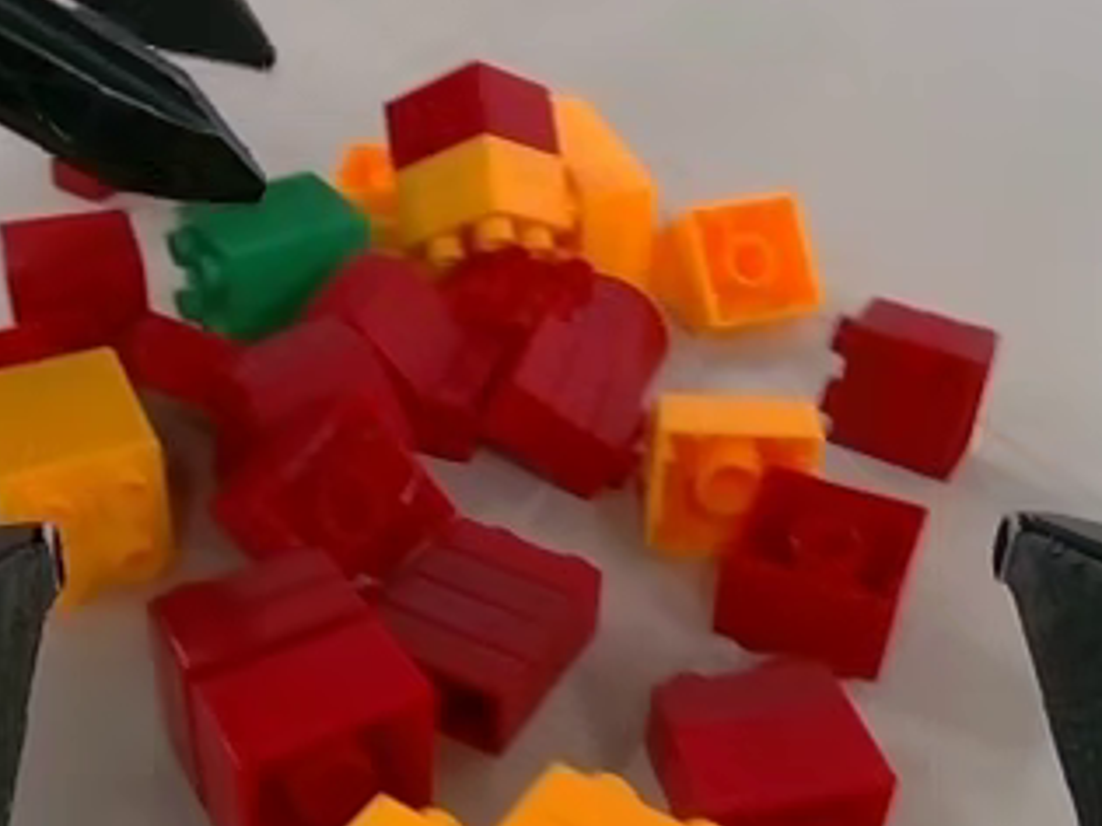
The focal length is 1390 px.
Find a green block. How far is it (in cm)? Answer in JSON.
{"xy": [253, 264], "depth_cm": 30.8}
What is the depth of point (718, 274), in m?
0.34
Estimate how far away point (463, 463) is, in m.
0.29
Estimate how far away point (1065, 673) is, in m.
0.09
